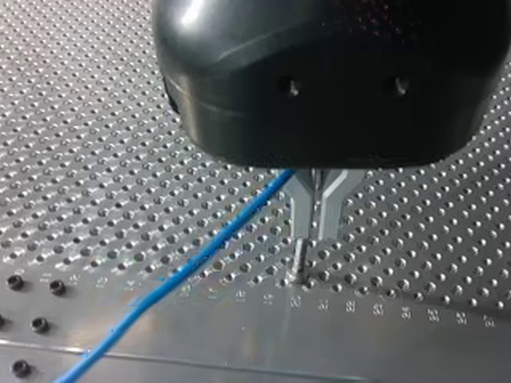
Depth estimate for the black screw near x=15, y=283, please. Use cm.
33.8 cm

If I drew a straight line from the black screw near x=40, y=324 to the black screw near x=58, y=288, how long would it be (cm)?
2.7 cm

